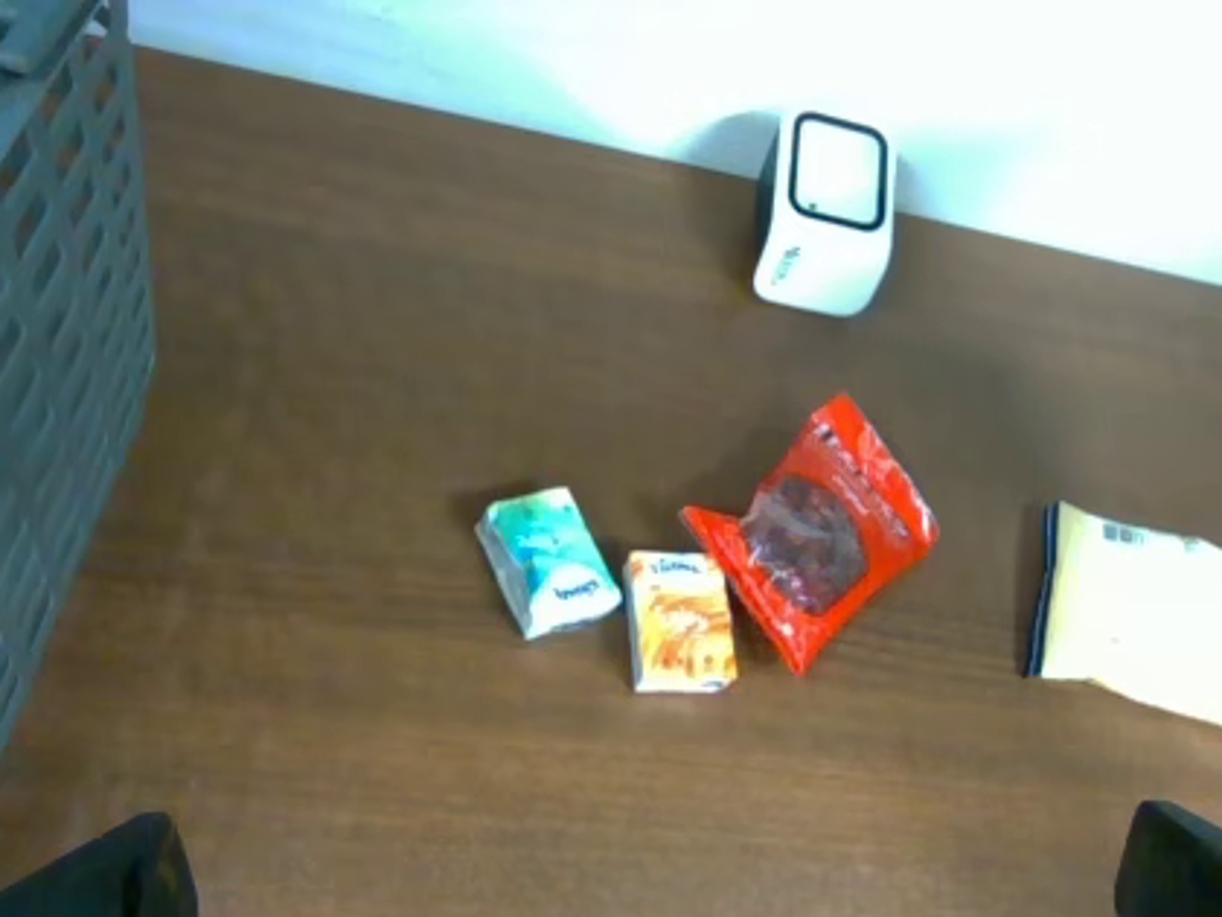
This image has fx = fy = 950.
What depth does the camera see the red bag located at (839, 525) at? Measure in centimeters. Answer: 55.7 cm.
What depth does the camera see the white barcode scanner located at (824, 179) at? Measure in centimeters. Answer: 65.7 cm.
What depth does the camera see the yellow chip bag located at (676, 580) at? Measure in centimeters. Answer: 51.1 cm.
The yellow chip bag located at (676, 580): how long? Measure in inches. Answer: 2.9 in.
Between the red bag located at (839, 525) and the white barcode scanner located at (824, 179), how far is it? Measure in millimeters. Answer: 261 mm.
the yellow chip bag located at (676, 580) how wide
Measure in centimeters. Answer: 5.2 cm.
